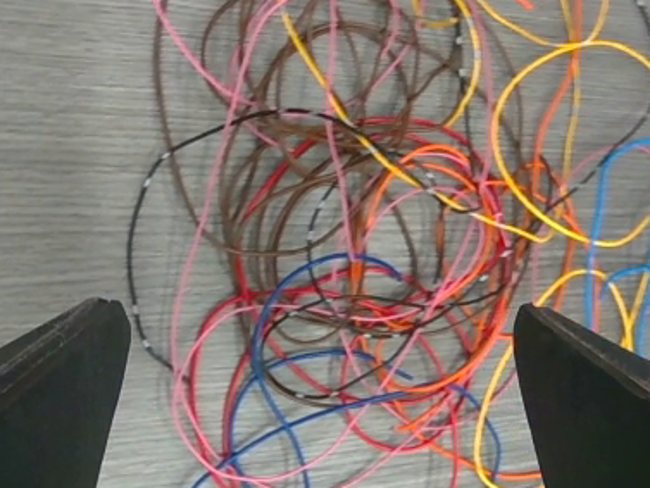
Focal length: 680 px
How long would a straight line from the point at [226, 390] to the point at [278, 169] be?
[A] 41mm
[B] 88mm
[B]

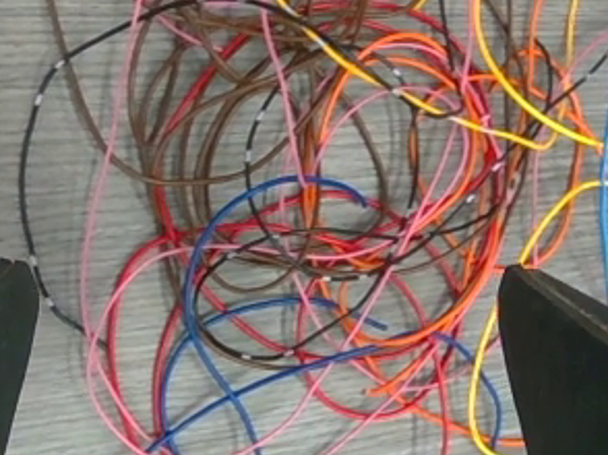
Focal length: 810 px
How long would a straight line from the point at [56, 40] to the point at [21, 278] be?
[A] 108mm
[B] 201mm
[A]

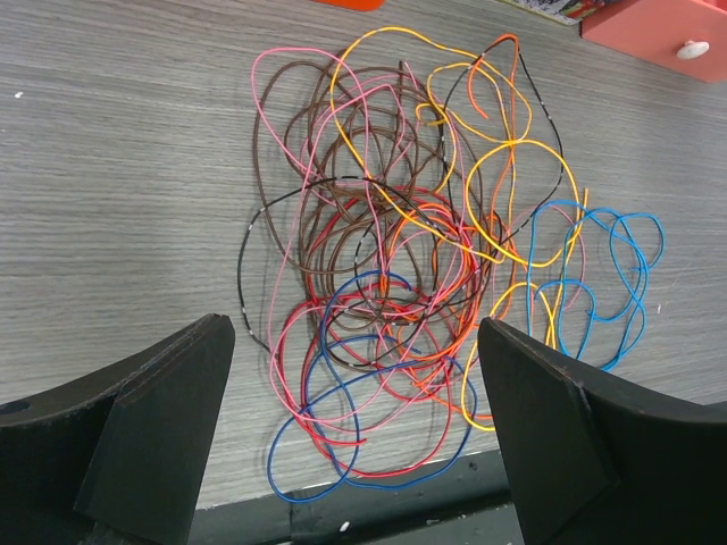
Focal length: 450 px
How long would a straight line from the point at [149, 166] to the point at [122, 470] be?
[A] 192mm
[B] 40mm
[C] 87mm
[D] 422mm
[A]

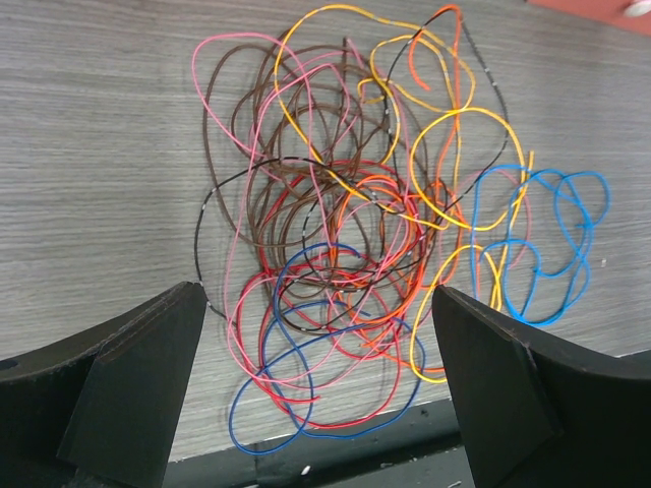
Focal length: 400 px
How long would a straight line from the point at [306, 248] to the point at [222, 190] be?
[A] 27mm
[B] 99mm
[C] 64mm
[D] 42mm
[C]

